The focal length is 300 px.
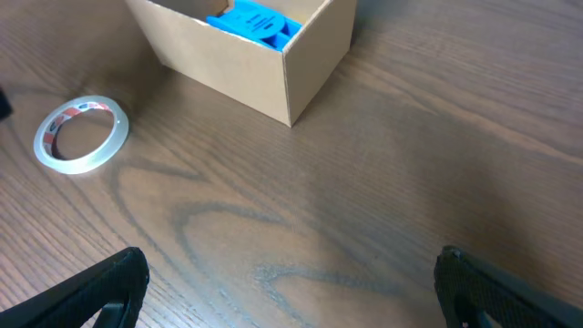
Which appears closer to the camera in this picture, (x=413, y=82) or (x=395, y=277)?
(x=395, y=277)

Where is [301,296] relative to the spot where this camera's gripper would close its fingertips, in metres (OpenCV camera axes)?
(0.011, 0.072, 0.139)

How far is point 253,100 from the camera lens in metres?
0.31

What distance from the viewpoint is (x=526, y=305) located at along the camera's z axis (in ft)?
0.20

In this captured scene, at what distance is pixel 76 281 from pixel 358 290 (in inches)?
8.24

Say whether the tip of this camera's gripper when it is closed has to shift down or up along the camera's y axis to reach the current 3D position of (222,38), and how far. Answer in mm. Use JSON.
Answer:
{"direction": "up", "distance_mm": 141}

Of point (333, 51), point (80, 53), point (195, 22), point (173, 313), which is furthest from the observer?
point (80, 53)

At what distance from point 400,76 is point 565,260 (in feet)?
0.73

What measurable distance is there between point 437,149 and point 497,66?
14.0 centimetres

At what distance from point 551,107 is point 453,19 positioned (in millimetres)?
157

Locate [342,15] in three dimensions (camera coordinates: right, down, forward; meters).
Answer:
(0.052, -0.143, 0.286)

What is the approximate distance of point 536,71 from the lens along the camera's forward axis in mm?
326

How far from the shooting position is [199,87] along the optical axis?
0.34m

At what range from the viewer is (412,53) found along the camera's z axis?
351 mm

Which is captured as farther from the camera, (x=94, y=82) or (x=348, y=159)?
(x=94, y=82)

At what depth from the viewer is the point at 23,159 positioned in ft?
1.03

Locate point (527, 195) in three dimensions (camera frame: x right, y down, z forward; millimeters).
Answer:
(213, 29, 261)

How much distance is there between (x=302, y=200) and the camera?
0.892 feet

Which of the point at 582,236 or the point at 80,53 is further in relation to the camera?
the point at 80,53

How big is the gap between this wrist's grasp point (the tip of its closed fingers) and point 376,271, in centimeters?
17.0

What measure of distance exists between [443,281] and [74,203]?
0.32 meters

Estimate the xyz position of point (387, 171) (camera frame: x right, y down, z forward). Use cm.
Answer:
(9.4, 0.9, 28.0)

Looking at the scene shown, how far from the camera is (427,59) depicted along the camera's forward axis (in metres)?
0.34

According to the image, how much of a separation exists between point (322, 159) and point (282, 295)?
128 millimetres

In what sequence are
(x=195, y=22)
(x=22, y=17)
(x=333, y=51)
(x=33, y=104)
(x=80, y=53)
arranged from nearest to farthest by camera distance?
1. (x=195, y=22)
2. (x=333, y=51)
3. (x=33, y=104)
4. (x=80, y=53)
5. (x=22, y=17)

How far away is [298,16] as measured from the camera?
15.12 inches

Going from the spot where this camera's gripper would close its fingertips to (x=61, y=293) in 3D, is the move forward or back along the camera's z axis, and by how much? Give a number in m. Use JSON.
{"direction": "back", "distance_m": 0.031}
